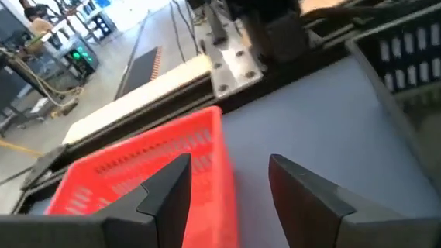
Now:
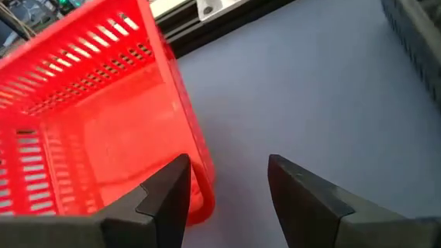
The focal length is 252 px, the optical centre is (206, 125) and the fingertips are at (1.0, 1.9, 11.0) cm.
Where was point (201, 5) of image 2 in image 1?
[217, 82]
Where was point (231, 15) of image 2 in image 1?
[244, 92]
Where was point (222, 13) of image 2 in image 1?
[236, 91]
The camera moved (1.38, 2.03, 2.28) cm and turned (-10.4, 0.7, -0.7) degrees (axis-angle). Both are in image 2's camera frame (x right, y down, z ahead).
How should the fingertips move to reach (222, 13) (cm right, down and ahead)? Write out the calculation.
In image 1: (236, 91)
Lens distortion: small
With the camera's turn undone = (236, 91) rotated by (10.4, -0.7, 0.7) degrees = (235, 43)
Shift in y = 43 - 13 = 30 px
Pixels from centre = 43 - 125 = -82 px
Depth = (focal length * move down - pixels from centre * move ahead) / shift = (252 * 2.03 - (-82) * 2.28) / 30 = (511.56 - (-186.96)) / 30 = 698.52 / 30 = 23.3 cm
Right of the camera = (x - centre x) * depth / focal length = (222 - 206) * 23.3 / 252 = 1.5 cm
Down from the camera = (y - centre y) * depth / focal length = (13 - 125) * 23.3 / 252 = -10.4 cm
Offset = (right, down, depth) - fingertips = (1.5, -10.4, 23.3) - (1.0, 1.9, 11.0) = (0.5, -12.3, 12.3) cm
If I closed now, would that point be between the fingertips? no
